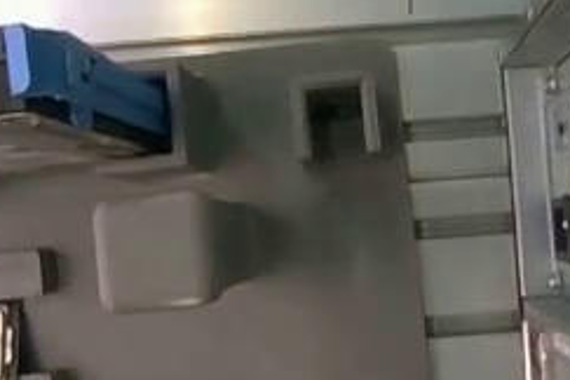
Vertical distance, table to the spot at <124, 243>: 14.5 centimeters
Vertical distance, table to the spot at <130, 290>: 14.5 centimeters
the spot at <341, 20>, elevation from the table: 0.0 centimeters
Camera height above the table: 37.8 centimeters
